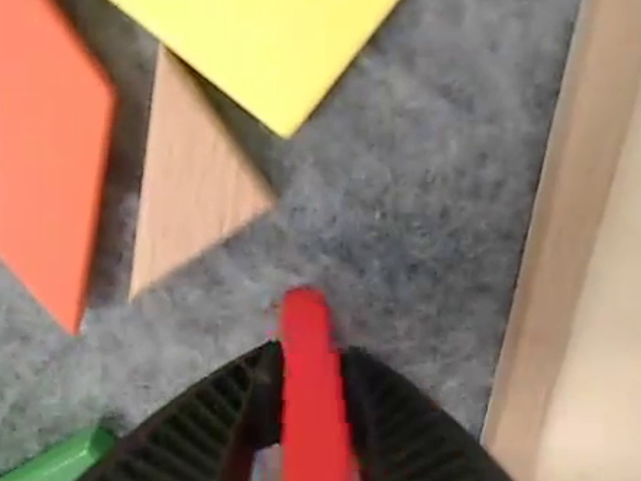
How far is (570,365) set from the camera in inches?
5.63

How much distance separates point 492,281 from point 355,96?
48mm

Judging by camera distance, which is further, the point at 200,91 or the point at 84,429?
the point at 84,429

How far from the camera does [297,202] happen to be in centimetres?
13.1

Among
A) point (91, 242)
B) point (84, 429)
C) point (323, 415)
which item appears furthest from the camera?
point (84, 429)

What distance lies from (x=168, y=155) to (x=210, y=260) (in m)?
0.026

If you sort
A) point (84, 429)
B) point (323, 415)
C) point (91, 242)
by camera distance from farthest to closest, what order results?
point (84, 429) > point (91, 242) > point (323, 415)

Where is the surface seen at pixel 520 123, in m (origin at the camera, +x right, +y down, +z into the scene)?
(0.038, -0.022, 0.124)

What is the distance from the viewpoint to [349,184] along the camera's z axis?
0.130 metres

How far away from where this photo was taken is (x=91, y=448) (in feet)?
0.474

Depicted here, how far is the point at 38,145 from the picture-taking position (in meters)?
0.119

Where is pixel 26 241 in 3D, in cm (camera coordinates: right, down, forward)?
(-5.6, 0.0, 12.5)

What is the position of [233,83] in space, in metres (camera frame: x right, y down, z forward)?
(-0.015, -0.027, 0.114)

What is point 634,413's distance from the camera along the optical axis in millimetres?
147

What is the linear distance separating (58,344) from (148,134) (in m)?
0.052

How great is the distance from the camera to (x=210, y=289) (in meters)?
0.138

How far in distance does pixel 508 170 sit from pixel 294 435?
65mm

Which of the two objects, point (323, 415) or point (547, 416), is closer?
point (323, 415)

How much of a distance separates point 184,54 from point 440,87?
0.046m

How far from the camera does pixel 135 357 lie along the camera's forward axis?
0.475 feet

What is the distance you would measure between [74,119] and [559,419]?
119 millimetres

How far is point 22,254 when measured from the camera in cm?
12.6
